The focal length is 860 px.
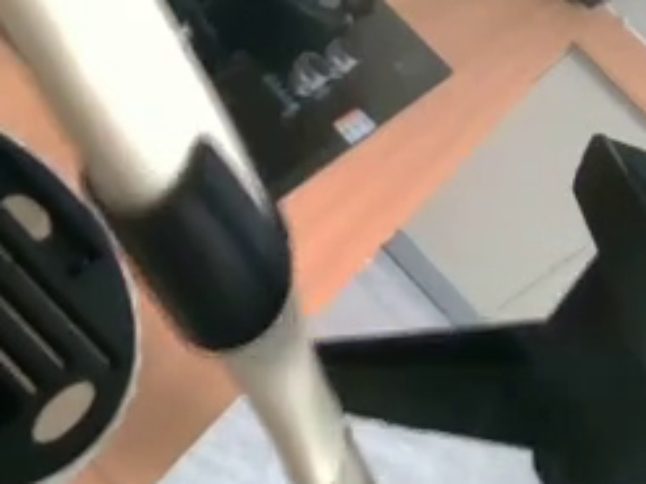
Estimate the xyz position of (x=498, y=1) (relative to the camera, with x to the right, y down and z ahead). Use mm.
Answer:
(325, -452, 1618)

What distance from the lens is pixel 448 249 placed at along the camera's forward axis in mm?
2271

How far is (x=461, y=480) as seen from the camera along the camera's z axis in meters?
2.062

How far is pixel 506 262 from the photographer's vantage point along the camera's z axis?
222.2 cm

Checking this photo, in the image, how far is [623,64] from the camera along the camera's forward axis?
1985 mm

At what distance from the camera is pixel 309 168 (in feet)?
2.699

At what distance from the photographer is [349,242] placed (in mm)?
794

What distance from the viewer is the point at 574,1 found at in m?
1.985

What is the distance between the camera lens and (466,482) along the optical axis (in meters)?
2.071

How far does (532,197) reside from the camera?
7.026 feet
